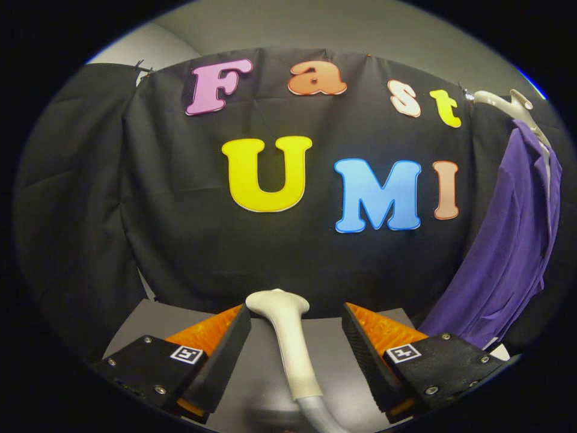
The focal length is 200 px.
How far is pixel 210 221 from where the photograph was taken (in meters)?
0.665

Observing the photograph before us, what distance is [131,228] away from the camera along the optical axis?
58.1 cm

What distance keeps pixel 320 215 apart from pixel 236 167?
352mm

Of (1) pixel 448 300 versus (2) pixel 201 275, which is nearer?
(1) pixel 448 300

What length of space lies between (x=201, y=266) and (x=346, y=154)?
720 millimetres

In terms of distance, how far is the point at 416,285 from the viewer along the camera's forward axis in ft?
2.292

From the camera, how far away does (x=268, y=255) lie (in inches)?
27.31

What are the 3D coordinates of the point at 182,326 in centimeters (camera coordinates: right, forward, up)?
(-18.4, 24.9, -21.1)

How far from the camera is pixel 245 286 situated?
2.285 feet

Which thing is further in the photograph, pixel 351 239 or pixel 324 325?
pixel 351 239

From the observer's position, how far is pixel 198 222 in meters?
0.657

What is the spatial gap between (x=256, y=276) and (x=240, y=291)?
0.103 m

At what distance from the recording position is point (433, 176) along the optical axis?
631 millimetres

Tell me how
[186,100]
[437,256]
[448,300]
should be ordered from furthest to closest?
[437,256] → [186,100] → [448,300]

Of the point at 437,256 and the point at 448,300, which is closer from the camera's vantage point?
the point at 448,300

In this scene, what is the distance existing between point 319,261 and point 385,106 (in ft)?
2.521

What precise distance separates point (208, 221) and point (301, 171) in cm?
38.5

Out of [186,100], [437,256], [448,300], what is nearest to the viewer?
[448,300]

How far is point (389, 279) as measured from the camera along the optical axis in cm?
69.6

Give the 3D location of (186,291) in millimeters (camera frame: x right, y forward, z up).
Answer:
(-422, 676, -348)

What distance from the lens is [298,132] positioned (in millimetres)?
655

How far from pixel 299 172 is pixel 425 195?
506mm

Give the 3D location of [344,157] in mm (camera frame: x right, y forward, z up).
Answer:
(197, 660, 243)
